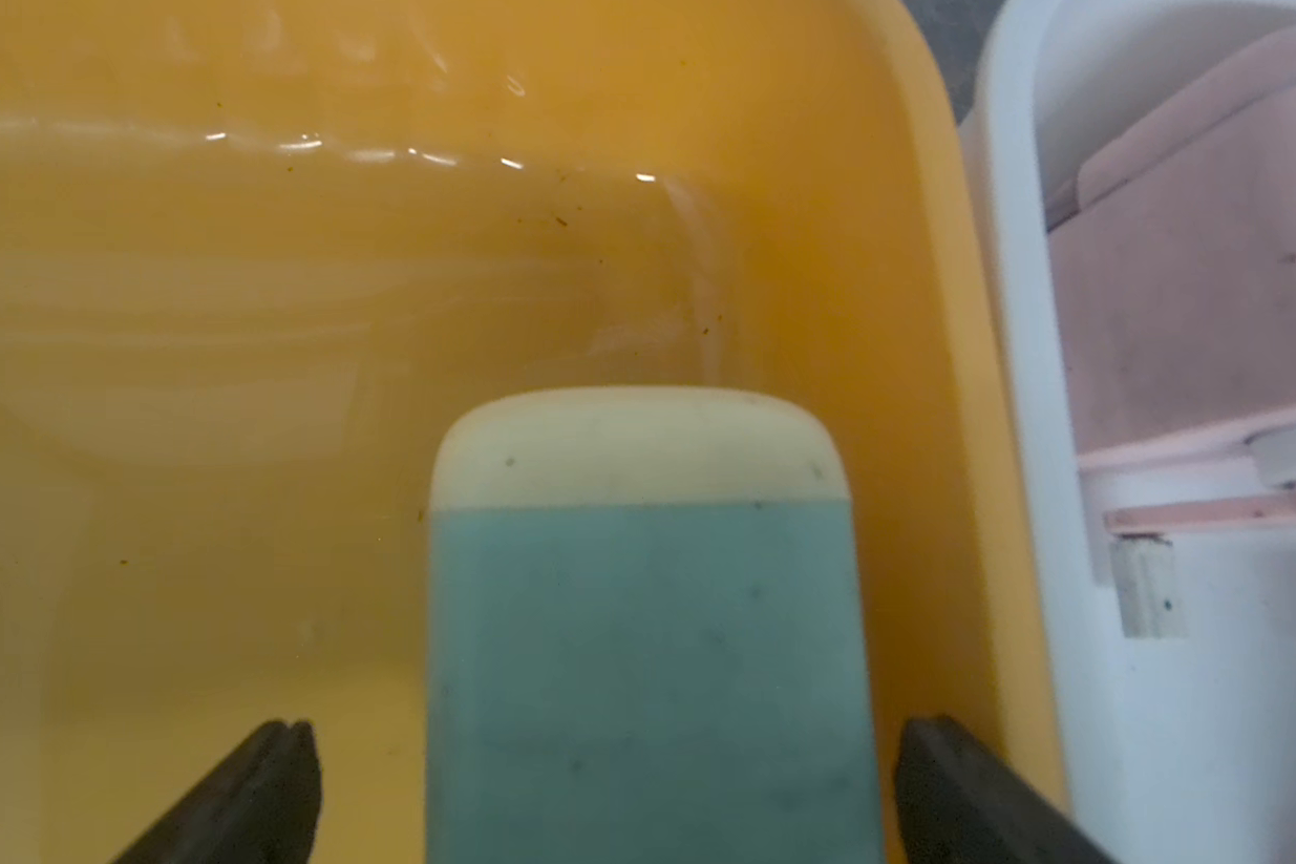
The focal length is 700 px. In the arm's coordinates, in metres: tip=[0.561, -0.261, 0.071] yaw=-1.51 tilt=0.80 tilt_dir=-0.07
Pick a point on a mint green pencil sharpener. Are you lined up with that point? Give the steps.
Mint green pencil sharpener: pixel (649, 697)
Going straight down, the gripper lands at: (603, 748)
Gap right in the image ≈ 0.002 m
Gap up in the image ≈ 0.008 m
Image right, in the arm's axes = (cos(yaw), sin(yaw)) = (cos(-1.51), sin(-1.51)) = (0.061, -0.998)
Image up, in the arm's axes = (-sin(yaw), cos(yaw)) = (0.998, 0.061)
Move = gap right · image right + gap up · image up = 0.002 · (0.061, -0.998) + 0.008 · (0.998, 0.061) = (0.008, -0.002) m
New position = tip + move = (0.561, -0.261) + (0.008, -0.002) = (0.569, -0.263) m
Length of the move = √(0.008² + (-0.002)²) = 0.008 m
Lined up (within 0.02 m)? 0.008 < 0.02, so yes
